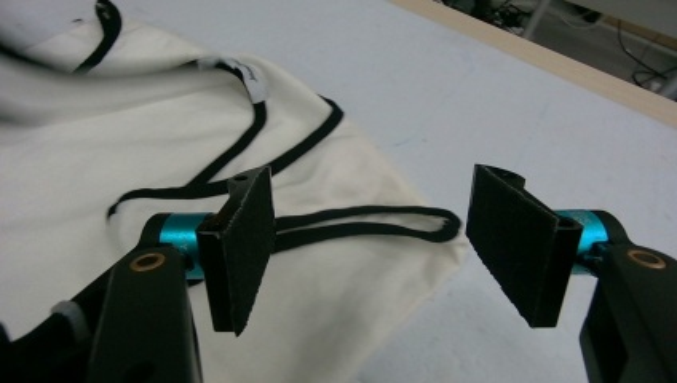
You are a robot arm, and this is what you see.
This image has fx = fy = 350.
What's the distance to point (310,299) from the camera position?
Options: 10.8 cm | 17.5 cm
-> 17.5 cm
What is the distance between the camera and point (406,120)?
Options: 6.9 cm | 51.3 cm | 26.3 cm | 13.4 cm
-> 26.3 cm
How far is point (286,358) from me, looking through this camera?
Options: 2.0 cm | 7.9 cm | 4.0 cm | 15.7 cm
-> 15.7 cm
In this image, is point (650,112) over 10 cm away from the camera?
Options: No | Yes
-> Yes
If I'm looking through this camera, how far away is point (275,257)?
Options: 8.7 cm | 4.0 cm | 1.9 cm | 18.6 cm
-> 18.6 cm
